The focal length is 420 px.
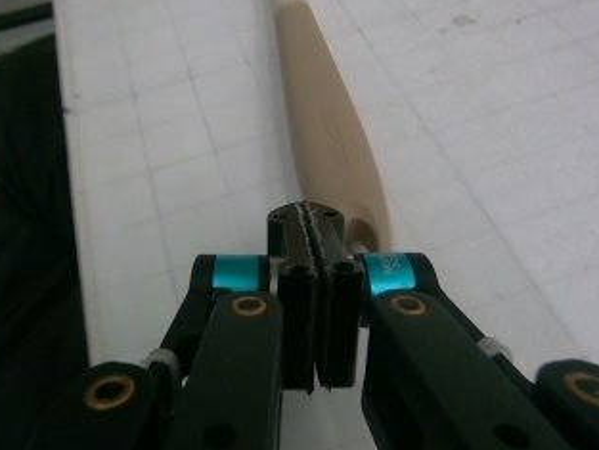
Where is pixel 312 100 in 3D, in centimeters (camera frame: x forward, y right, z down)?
(14.4, 0.4, -4.3)

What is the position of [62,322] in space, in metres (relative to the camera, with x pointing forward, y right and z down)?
(0.202, -0.122, 0.050)

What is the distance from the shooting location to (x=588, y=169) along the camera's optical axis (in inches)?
5.47

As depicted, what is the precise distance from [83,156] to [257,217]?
0.069m

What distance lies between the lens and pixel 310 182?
0.118m

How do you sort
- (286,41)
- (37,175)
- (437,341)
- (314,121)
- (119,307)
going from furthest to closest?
(37,175), (286,41), (314,121), (119,307), (437,341)

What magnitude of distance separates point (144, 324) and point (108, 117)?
8.4 cm

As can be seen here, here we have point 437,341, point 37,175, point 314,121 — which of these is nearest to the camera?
point 437,341

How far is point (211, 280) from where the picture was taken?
8.1 cm

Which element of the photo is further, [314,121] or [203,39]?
[203,39]

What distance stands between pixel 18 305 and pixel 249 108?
160mm

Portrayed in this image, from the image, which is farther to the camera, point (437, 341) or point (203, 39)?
point (203, 39)

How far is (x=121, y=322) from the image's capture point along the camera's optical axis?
0.114 meters

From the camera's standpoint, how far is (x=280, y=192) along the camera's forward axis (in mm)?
135

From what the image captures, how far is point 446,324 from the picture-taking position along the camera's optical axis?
0.220 ft

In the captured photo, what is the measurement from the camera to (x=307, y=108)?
0.143 m

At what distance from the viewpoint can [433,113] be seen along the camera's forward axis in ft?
0.494

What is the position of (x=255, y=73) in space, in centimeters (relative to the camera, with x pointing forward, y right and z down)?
(16.1, -1.7, -5.9)

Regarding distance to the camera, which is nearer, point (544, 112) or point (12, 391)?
point (544, 112)

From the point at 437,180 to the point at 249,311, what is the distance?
0.300ft

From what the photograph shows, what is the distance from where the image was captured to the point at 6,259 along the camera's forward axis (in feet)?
0.696

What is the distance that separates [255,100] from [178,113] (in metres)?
0.029
